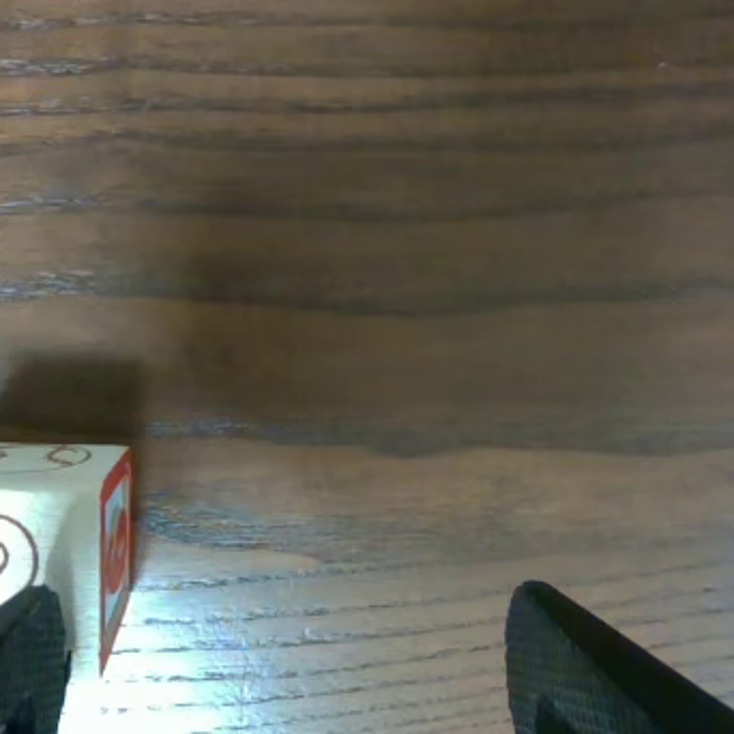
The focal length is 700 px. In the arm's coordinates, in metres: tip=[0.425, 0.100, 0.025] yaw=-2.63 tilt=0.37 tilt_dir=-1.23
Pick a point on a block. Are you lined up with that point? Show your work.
Block: pixel (5, 514)
Where the gripper would land: (264, 559)
Gap right in the picture: about -0.038 m
Gap up in the picture: about 0.016 m
Picture right, in the arm's axes = (cos(yaw), sin(yaw)) = (cos(-2.63), sin(-2.63)) = (-0.872, -0.490)
Picture up, in the arm's axes = (-sin(yaw), cos(yaw)) = (0.490, -0.872)
Move = gap right * picture right + gap up * picture up = -0.038 * (-0.872, -0.490) + 0.016 * (0.490, -0.872) = (0.041, 0.005) m
Target = tip + move = (0.425, 0.100) + (0.041, 0.005) = (0.466, 0.105) m
Distance to move = sqrt(0.041^2 + 0.005^2) = 0.041 m
Lined up (within 0.02 m)? 0.041 >= 0.02, so no
